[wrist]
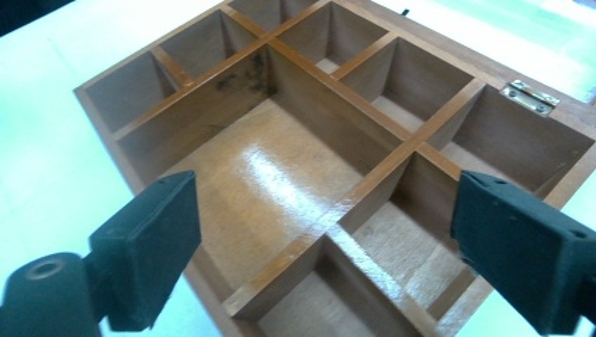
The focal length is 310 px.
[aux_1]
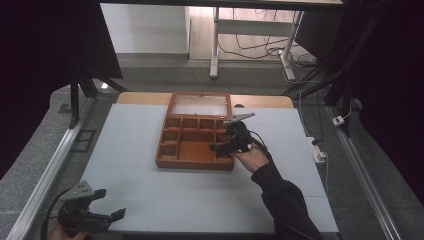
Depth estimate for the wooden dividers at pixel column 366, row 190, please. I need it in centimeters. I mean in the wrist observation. 14.8
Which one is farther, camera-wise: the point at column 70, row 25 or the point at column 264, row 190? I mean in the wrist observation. point at column 70, row 25
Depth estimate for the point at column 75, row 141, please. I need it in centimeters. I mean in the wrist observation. 25.8
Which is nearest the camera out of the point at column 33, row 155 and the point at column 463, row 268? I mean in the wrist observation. point at column 463, row 268
